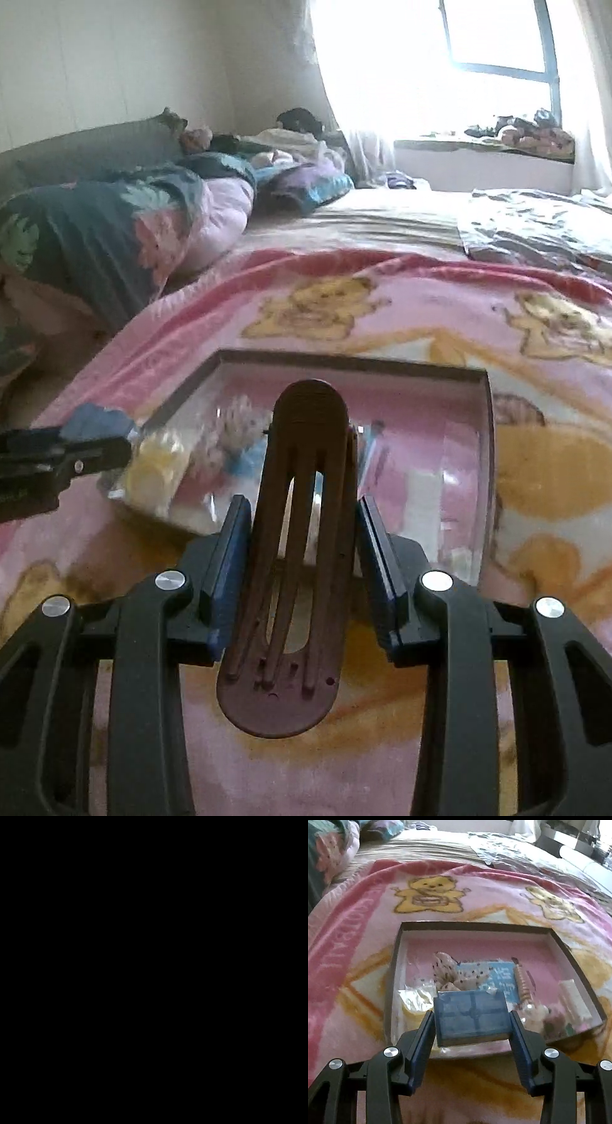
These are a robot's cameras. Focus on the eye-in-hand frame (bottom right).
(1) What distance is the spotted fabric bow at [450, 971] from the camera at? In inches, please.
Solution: Around 10 inches.
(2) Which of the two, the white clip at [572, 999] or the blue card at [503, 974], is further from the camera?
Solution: The blue card lies farther out.
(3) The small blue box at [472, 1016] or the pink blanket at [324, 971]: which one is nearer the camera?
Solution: That would be the small blue box.
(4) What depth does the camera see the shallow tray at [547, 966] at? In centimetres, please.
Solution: That's 33 centimetres.
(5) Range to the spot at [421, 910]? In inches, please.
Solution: Maybe 16 inches.
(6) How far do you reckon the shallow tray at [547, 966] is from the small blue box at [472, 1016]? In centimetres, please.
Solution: About 28 centimetres apart.
